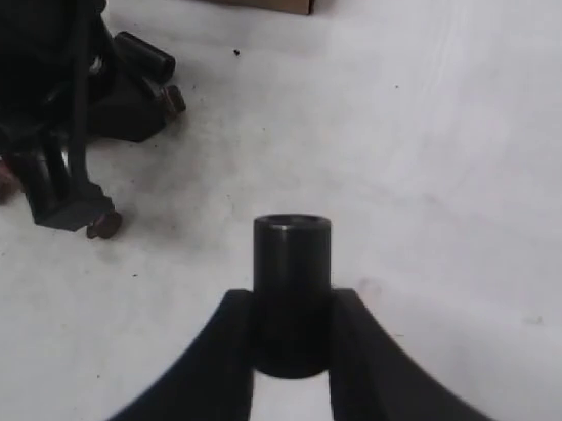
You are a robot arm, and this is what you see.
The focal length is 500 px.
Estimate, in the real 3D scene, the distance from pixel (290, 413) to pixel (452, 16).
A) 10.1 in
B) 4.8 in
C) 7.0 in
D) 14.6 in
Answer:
A
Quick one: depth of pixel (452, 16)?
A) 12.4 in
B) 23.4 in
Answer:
A
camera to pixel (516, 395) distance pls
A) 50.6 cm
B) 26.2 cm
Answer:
B
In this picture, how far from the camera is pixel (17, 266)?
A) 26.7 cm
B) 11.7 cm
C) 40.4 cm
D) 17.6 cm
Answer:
A
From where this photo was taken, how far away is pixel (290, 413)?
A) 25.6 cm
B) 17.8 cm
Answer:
A
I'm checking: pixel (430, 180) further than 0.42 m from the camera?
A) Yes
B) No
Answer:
B
